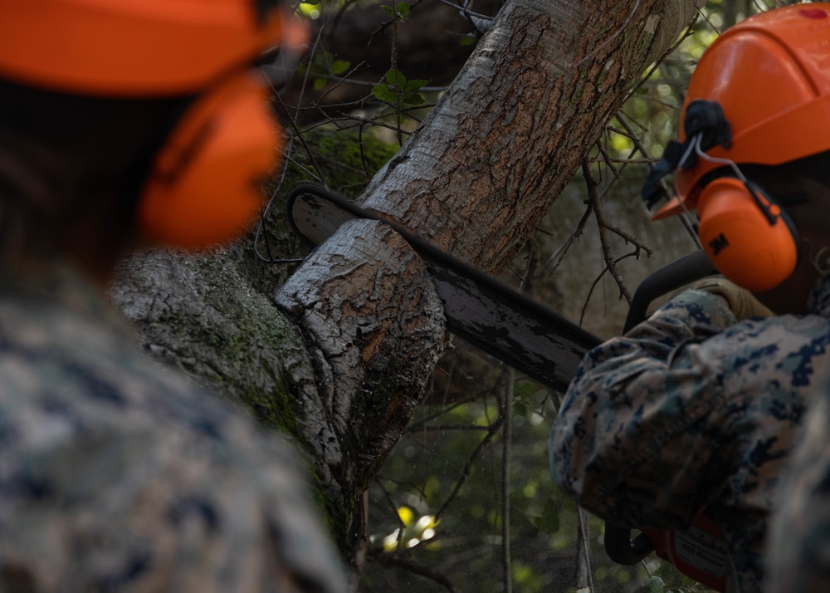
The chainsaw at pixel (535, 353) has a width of 23 cm.
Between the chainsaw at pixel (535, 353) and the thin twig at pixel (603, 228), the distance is 37 cm.
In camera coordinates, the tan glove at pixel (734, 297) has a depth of 121 cm.
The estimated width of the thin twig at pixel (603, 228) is 1 cm.
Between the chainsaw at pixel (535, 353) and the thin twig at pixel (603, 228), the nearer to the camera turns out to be the chainsaw.
